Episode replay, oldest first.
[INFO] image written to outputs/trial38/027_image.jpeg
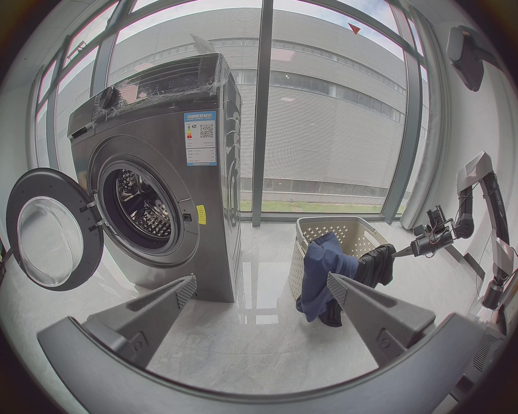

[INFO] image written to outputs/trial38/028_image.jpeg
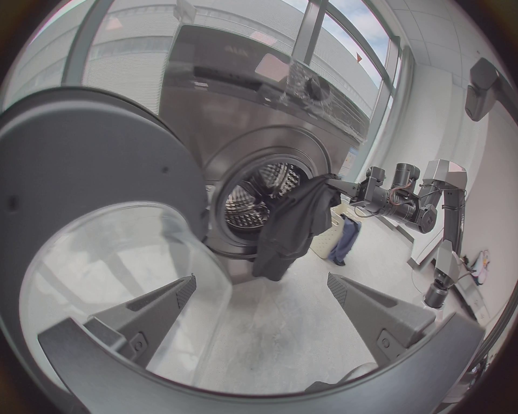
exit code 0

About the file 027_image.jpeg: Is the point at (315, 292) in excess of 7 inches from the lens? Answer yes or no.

Yes

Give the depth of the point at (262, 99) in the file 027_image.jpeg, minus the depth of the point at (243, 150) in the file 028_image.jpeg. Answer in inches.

17 inches

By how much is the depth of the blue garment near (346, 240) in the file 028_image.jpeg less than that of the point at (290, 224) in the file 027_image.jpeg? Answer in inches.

18 inches

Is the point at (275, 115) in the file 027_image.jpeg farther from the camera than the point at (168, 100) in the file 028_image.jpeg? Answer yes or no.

Yes

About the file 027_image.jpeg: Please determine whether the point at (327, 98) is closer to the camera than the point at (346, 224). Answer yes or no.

No

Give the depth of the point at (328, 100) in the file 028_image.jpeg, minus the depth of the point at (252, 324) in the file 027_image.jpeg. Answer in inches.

-9 inches

